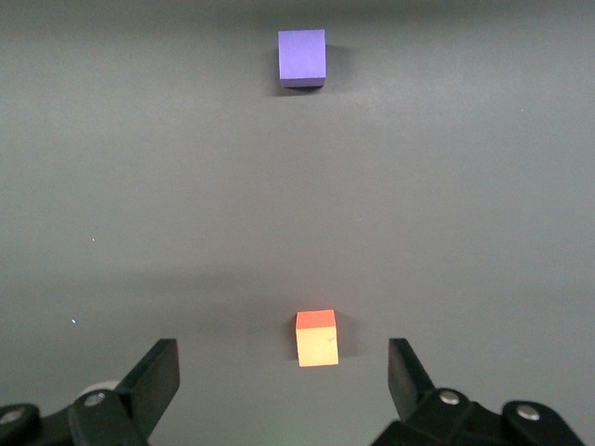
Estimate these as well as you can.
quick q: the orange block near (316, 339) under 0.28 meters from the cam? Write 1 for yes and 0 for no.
0
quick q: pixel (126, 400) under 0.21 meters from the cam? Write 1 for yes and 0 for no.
1
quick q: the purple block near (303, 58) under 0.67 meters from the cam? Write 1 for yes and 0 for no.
1
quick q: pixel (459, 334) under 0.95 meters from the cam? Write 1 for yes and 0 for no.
1
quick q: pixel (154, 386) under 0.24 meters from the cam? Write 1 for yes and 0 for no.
1
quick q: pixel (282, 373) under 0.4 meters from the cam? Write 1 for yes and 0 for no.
0
